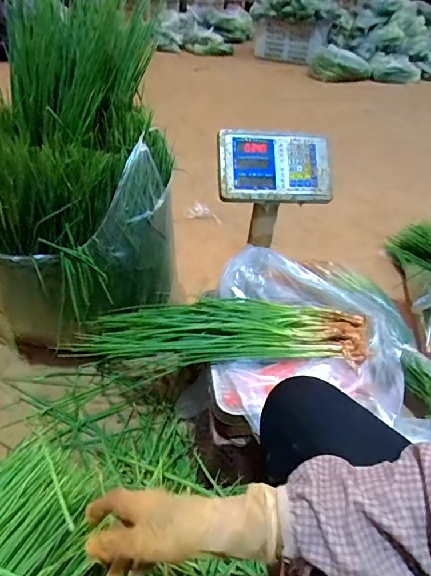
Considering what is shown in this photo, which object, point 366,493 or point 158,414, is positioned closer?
point 366,493

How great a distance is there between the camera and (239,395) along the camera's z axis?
75.1 cm

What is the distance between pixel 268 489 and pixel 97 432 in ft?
2.10

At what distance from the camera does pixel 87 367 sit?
1066mm

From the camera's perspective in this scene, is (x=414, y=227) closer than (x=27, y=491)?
No

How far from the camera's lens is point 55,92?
30.27 inches

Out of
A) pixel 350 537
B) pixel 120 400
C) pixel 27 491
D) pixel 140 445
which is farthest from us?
pixel 120 400

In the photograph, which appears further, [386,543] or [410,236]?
[410,236]

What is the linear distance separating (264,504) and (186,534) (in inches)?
2.76

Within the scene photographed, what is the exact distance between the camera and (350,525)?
1.130ft

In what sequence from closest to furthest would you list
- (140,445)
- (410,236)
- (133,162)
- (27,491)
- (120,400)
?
(27,491) → (133,162) → (140,445) → (120,400) → (410,236)

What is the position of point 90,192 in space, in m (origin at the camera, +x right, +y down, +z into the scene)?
(-0.218, -0.167, 0.762)

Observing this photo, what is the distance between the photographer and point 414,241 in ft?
3.64

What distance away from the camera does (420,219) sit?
248.8cm

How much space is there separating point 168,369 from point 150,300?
19.0cm

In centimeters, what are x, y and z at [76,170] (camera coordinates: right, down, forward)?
(-23.5, -19.9, 74.4)

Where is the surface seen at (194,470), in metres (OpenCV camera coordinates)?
(-0.041, 0.359, 0.862)

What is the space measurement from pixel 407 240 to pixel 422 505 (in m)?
0.89

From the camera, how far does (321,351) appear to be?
0.83 m

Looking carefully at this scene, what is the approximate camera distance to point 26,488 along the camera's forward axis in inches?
20.03

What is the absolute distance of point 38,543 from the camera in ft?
1.54

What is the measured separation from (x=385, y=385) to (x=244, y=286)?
336mm

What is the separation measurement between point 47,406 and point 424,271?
0.99 meters
